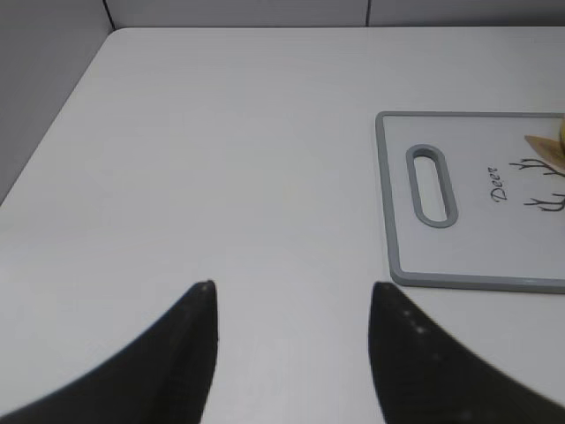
Q1. Would you need to slide right to line up with the board near (387, 203)?
A1. Yes

Q2. how far ahead along the gripper direction is the board near (387, 203)
(in cm) Just the number.
A2. 29.9

